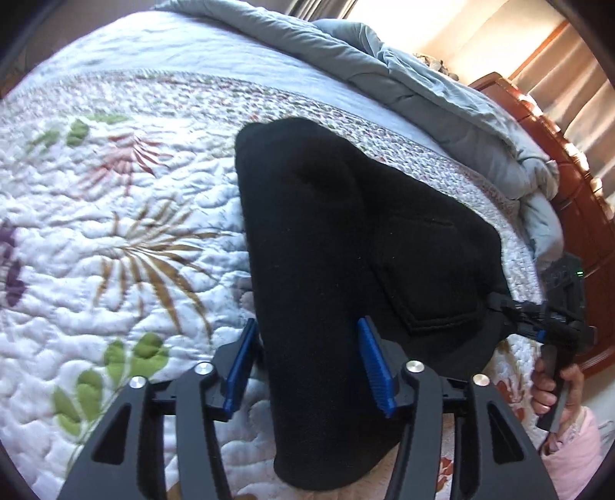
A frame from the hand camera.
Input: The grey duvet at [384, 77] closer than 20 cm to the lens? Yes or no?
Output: no
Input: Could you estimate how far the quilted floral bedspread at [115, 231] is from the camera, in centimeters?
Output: 12.0 cm
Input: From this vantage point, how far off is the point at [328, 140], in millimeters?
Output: 137 mm
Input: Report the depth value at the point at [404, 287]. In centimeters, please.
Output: 13.8 cm
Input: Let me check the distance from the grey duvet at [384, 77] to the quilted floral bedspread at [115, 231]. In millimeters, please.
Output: 734 mm
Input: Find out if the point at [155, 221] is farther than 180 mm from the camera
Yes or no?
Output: no
